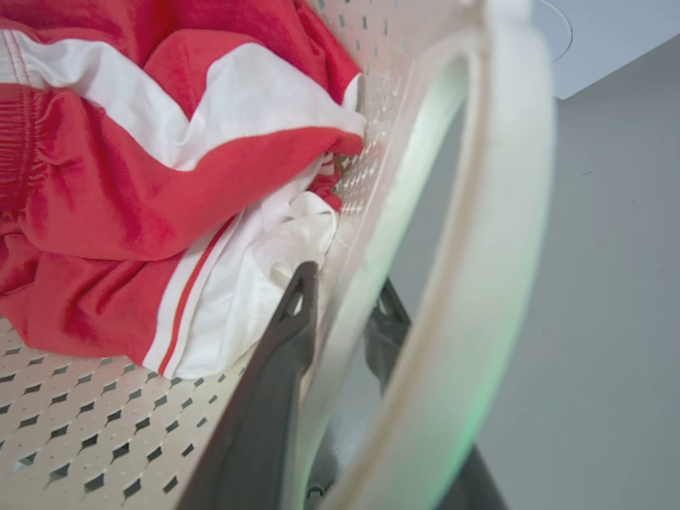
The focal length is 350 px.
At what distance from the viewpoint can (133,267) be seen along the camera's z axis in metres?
0.171

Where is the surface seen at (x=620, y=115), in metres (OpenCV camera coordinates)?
(0.391, -0.194, 0.477)

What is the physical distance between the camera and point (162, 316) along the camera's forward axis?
170 mm

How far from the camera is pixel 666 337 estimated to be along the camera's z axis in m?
0.476

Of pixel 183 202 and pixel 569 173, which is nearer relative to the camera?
pixel 183 202

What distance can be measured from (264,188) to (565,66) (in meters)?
0.402

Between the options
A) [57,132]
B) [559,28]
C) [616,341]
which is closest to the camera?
[57,132]

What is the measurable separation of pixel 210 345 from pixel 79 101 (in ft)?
0.428

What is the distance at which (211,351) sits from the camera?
175 millimetres

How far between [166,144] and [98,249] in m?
0.058

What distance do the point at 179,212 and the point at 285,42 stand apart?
0.362 ft

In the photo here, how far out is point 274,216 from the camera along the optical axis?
0.174 meters

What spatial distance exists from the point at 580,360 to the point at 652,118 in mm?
356

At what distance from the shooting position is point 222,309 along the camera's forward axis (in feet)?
0.557

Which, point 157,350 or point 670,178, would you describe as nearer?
point 157,350

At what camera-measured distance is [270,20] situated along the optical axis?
0.620 feet

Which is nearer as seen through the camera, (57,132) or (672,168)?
(57,132)

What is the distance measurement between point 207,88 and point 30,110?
0.263ft

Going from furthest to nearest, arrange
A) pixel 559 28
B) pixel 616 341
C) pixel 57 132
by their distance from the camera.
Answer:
pixel 616 341
pixel 559 28
pixel 57 132

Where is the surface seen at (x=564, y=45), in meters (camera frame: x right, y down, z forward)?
(0.236, -0.220, 0.360)

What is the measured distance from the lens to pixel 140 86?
16.2cm

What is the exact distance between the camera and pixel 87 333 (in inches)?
6.67

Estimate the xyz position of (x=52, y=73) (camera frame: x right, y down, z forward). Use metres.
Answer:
(-0.130, -0.083, 0.150)
